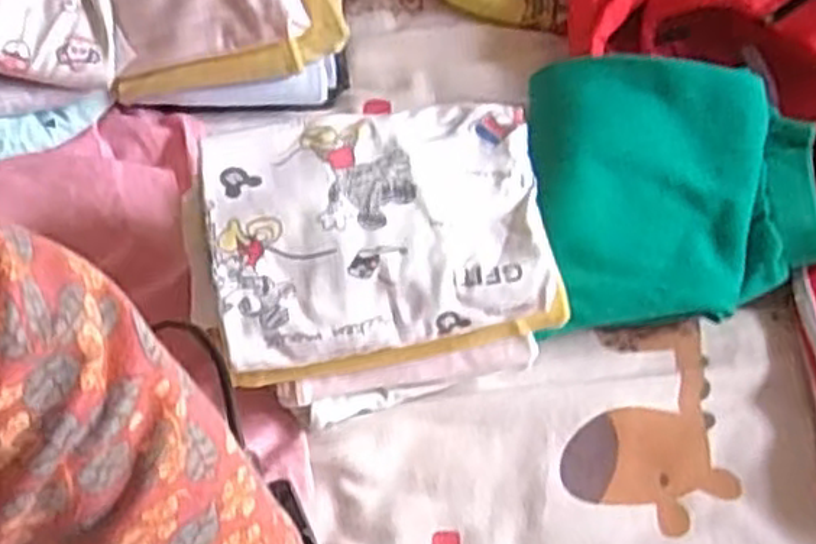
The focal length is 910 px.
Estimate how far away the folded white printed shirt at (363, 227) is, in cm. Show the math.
Opposite edges: (208, 268), (538, 204)
Actual span ≈ 18.4 cm
Apparent span = √((538 − 208)² + (268 − 204)²) = 336 px
Distance from the camera = focal length × actual span / apparent span = 910 × 18.4 / 336 = 49.8 cm
